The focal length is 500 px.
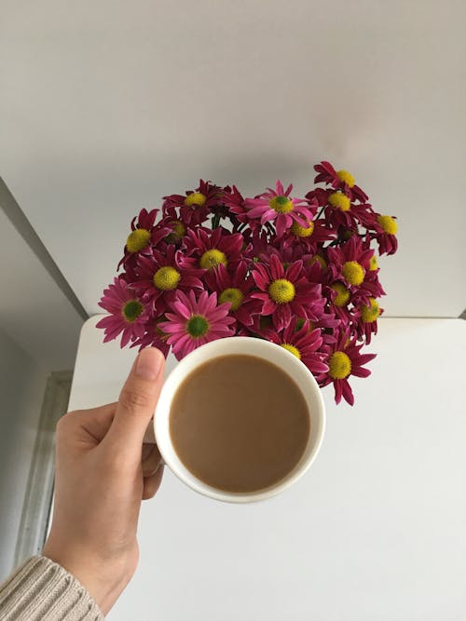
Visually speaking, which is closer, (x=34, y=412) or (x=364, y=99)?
(x=364, y=99)

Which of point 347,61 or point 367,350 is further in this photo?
point 367,350

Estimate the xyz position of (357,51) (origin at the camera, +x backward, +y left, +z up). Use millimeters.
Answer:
(-405, -101, 210)

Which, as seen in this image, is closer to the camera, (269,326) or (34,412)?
(269,326)

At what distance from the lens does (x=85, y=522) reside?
42 centimetres

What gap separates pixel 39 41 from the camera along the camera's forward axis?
0.40 metres

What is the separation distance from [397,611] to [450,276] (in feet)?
1.55

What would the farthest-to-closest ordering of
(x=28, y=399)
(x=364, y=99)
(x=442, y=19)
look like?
(x=28, y=399), (x=364, y=99), (x=442, y=19)

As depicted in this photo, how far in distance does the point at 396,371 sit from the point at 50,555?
0.56m

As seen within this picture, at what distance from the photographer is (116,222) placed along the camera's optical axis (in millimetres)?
641

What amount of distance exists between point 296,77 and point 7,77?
25cm

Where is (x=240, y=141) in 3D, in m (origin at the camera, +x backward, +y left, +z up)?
(-0.50, -0.01, 0.17)

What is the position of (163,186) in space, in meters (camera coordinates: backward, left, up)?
(-0.57, 0.08, 0.14)

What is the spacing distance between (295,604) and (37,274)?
0.62 metres

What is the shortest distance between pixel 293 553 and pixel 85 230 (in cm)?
53

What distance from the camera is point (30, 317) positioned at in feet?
3.17

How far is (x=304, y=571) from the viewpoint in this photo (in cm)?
70

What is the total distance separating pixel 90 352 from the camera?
81 cm

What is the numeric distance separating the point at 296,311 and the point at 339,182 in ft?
0.48

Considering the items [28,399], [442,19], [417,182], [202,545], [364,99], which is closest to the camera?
[442,19]

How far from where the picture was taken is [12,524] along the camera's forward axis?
1077 millimetres

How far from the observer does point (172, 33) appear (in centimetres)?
40

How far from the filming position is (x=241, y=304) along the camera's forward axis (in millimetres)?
416
